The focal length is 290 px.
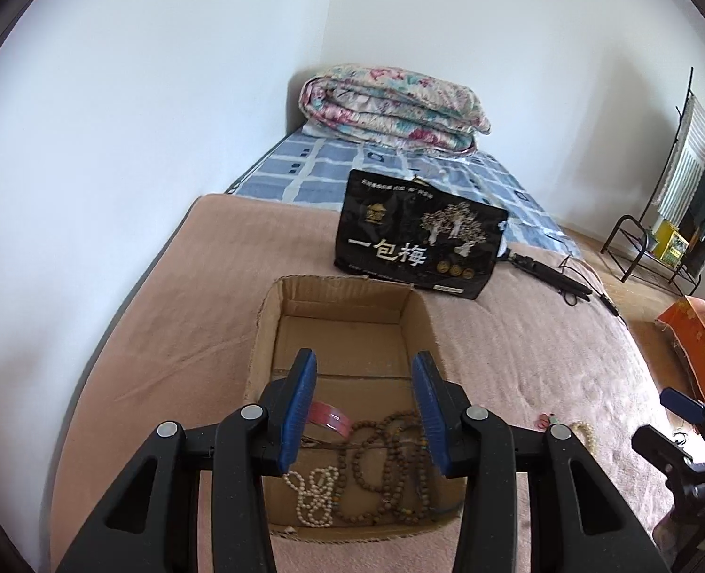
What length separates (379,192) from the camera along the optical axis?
0.371 m

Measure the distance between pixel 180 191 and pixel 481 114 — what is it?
1.030 meters

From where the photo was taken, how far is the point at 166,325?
306 mm

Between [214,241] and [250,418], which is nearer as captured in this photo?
[250,418]

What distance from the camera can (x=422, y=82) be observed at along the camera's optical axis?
842mm

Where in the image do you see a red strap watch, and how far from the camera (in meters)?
(331, 415), 0.215 meters

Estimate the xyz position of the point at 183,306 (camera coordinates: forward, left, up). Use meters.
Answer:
(0.332, 0.221, -0.026)

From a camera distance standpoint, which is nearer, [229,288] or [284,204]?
[229,288]

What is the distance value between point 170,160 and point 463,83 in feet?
4.801

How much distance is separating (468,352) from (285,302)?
0.242 metres

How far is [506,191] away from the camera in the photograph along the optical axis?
0.930 metres

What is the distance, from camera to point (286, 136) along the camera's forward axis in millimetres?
1007

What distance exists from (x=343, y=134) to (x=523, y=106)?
1.104 meters

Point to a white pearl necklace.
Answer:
[314,494]

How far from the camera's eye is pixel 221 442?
2.48 inches

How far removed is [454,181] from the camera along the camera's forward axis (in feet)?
2.854

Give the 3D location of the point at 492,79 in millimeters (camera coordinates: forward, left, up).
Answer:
(1120, -739, 1107)

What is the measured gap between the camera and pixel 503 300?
442 mm

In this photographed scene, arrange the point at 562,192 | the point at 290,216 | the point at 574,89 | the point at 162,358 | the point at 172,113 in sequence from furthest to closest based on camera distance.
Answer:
the point at 562,192
the point at 574,89
the point at 290,216
the point at 172,113
the point at 162,358

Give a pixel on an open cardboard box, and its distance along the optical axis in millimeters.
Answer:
(342, 293), 337 millimeters
